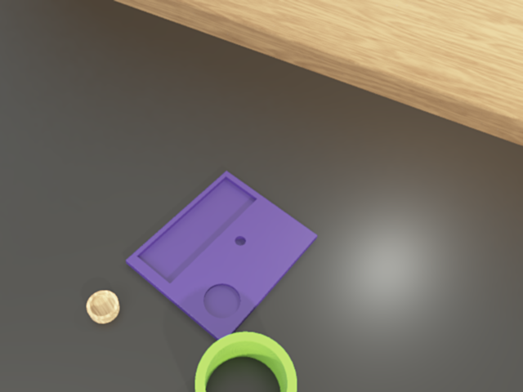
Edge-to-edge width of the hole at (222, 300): 4.0 centimeters
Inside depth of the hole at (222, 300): 0.4 centimeters
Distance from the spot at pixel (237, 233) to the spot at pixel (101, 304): 16.9 centimeters
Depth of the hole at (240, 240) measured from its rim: 0.6 centimeters
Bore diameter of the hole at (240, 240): 1.3 centimeters
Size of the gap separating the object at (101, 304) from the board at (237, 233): 3.7 centimeters
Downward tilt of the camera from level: 55 deg
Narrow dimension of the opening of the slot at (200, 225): 5.2 centimeters
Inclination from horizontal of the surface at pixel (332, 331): 0 deg
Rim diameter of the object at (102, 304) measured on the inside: 2.6 centimeters
